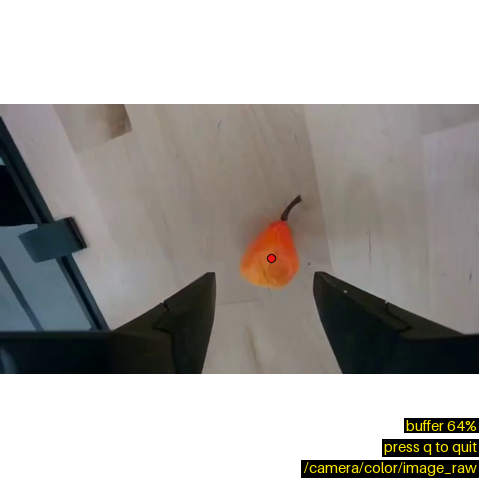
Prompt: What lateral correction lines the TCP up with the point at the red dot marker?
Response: right: 5 mm

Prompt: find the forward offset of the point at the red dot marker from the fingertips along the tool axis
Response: 16 mm

